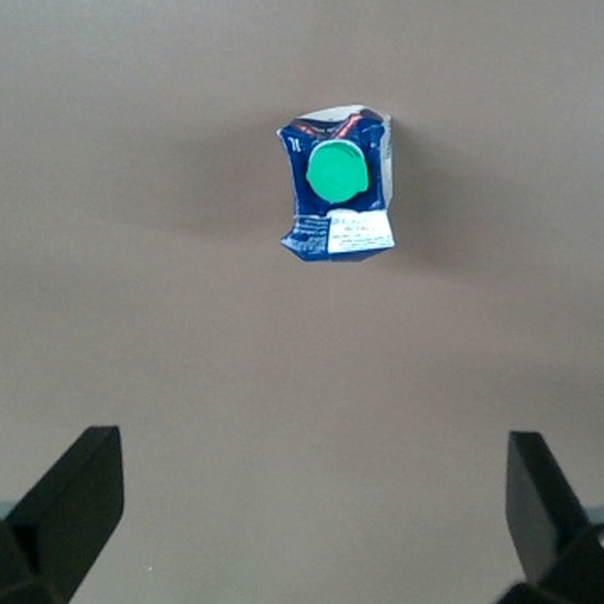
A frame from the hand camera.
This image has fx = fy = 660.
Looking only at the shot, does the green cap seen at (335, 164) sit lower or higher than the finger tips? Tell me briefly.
In the shot, the green cap seen at (335, 164) appears higher than the finger tips.
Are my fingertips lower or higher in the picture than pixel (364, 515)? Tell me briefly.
In the picture, the fingertips appear higher than pixel (364, 515).
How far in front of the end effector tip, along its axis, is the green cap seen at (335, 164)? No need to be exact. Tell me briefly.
0.20 m or so.
